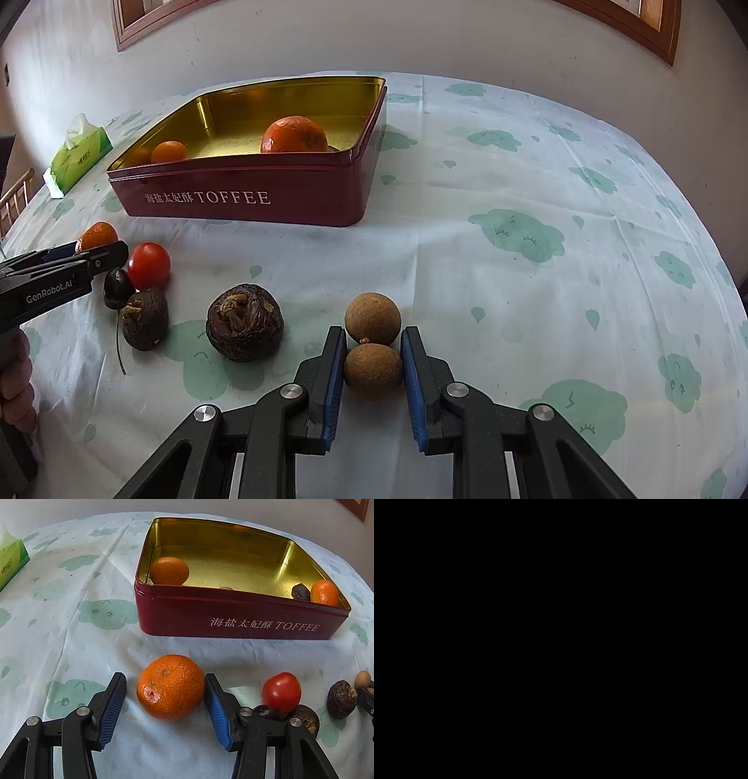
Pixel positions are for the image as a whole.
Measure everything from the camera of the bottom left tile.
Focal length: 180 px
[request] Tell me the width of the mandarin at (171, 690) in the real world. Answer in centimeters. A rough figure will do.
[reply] approx. 4 cm
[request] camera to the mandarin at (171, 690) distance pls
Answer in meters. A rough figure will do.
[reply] approx. 0.09 m
